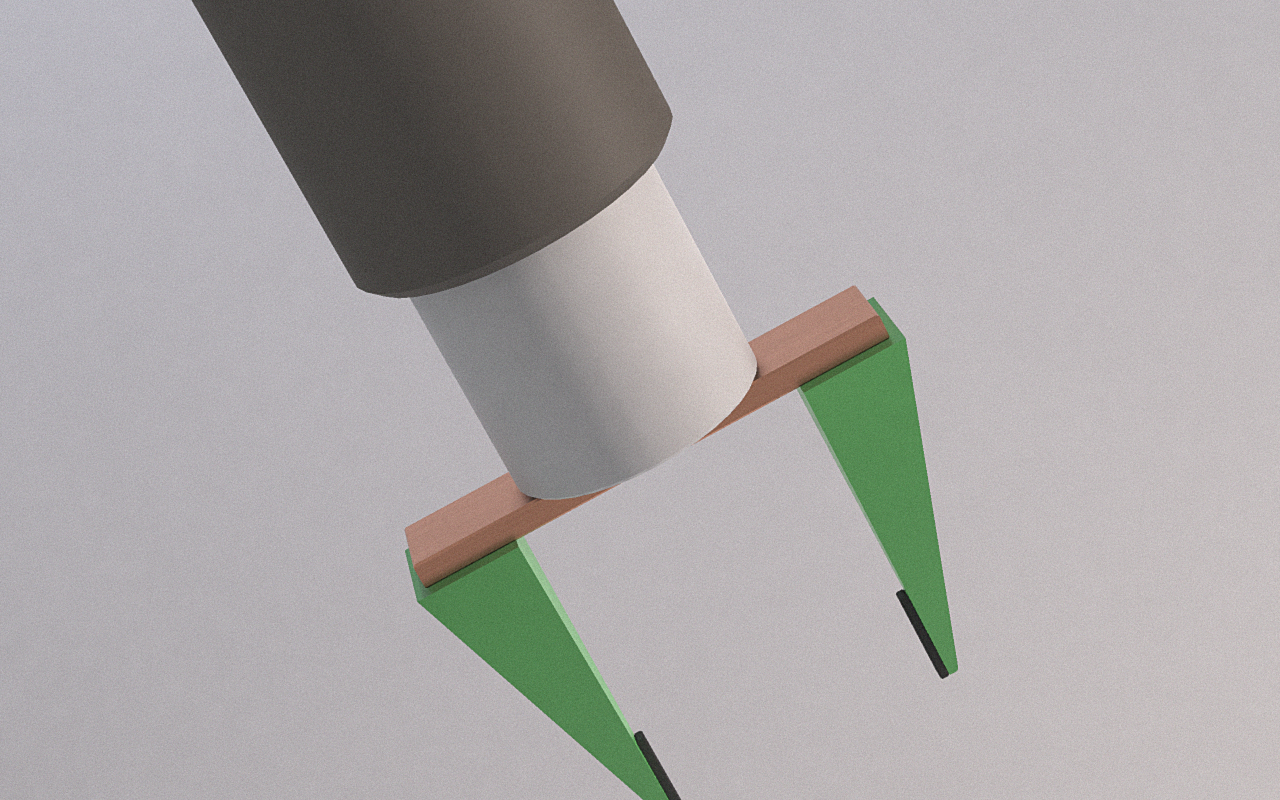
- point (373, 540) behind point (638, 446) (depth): 51.3 cm
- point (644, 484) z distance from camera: 119.3 cm
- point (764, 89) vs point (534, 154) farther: Point (764, 89)
